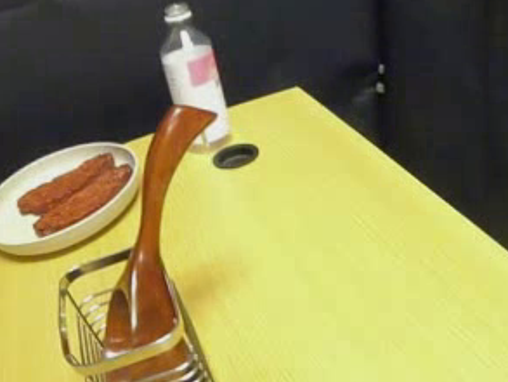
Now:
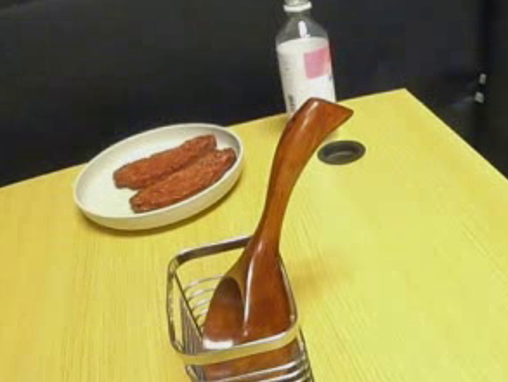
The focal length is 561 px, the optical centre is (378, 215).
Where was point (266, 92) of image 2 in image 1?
[160, 106]
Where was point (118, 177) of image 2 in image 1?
[22, 205]
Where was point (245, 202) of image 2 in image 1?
[137, 213]
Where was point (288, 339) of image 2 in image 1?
[175, 341]
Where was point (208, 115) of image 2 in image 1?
[105, 134]
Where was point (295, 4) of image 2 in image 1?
[175, 14]
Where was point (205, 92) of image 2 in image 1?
[103, 112]
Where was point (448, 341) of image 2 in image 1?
[346, 332]
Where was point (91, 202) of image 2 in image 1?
out of view
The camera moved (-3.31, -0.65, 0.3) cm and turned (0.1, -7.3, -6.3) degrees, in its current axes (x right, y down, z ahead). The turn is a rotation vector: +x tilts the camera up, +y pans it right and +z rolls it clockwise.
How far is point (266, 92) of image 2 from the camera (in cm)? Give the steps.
Same point in image 1: (160, 106)
Lens distortion: too large to triangulate
Estimated depth ~ 85.5 cm
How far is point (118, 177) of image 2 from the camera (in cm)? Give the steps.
Same point in image 1: (22, 205)
Lens distortion: too large to triangulate
Estimated depth ~ 60.4 cm
